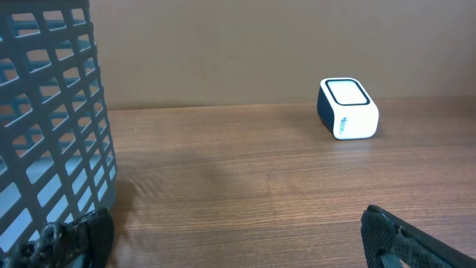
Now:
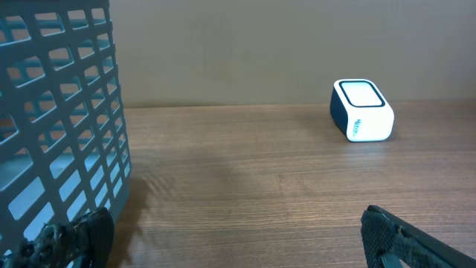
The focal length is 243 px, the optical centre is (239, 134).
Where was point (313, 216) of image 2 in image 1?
[300, 214]
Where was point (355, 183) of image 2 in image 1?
[341, 180]
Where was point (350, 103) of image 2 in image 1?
[336, 102]
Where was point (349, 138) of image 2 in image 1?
[335, 136]
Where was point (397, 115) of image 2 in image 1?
[382, 112]
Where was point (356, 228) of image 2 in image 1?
[343, 224]
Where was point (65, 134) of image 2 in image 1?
[42, 138]
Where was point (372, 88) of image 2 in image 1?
[357, 86]
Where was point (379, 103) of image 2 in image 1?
[364, 101]
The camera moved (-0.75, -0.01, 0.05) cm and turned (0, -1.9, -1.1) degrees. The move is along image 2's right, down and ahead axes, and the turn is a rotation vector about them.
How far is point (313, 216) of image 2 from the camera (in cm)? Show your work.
In image 1: (300, 214)
Lens distortion: small
Without the rotation = (300, 214) rotated by (0, 1.9, 1.1) degrees = (307, 216)
Disparity in x = 307 - 313 = -6 px, too small to triangulate
Depth: about 31.2 cm
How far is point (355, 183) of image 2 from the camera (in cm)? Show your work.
In image 1: (341, 180)
Lens distortion: small
Without the rotation = (341, 180) rotated by (0, 1.9, 1.1) degrees = (350, 183)
Disparity in x = 350 - 355 = -5 px, too small to triangulate
Depth: about 36.5 cm
